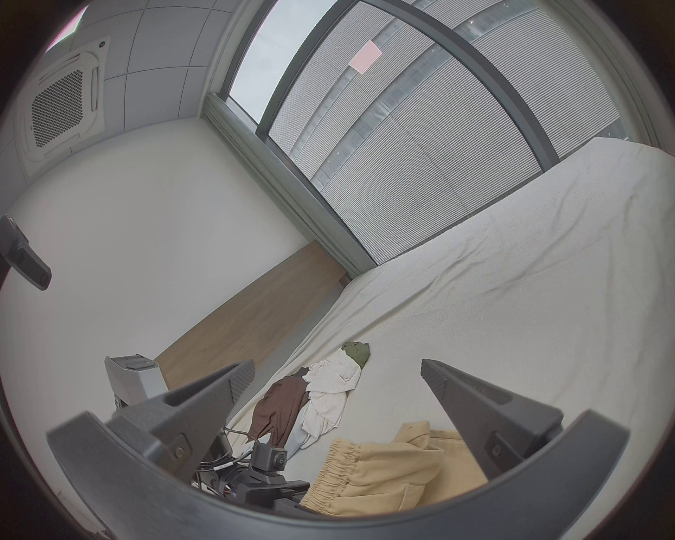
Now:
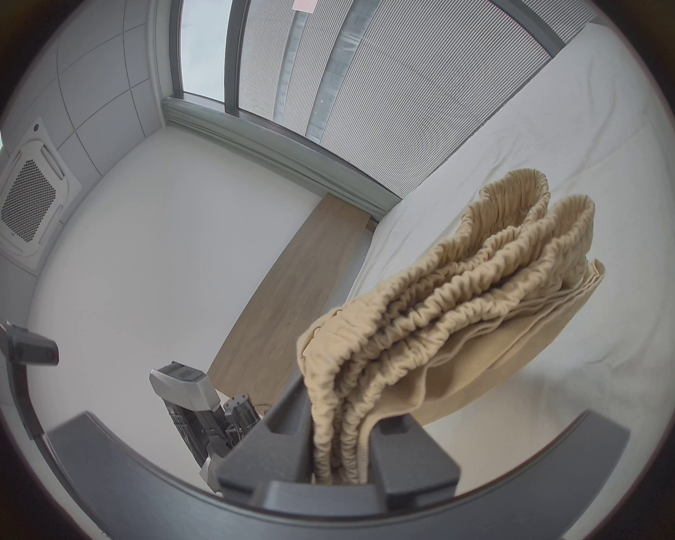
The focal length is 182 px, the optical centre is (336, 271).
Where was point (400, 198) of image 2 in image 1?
[376, 264]
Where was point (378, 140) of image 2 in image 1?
[372, 209]
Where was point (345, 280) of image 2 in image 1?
[306, 323]
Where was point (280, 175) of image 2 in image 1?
[278, 208]
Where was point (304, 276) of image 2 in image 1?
[270, 307]
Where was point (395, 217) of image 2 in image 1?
[367, 279]
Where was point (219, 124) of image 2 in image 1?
[244, 141]
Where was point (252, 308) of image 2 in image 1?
[212, 320]
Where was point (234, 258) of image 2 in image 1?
[210, 267]
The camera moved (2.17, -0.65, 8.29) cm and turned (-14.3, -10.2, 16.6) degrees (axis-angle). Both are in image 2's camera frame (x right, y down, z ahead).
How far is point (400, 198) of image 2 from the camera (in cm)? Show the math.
In image 1: (376, 264)
Lens distortion: small
Corrected for the turn = (376, 264) rotated by (14.3, 10.2, -16.6) degrees = (403, 198)
Parallax in x = 403 - 400 = 3 px, too small to triangulate
Depth ≈ 119.7 cm
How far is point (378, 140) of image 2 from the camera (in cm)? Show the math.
In image 1: (372, 209)
Lens distortion: too large to triangulate
Depth ≈ 99.0 cm
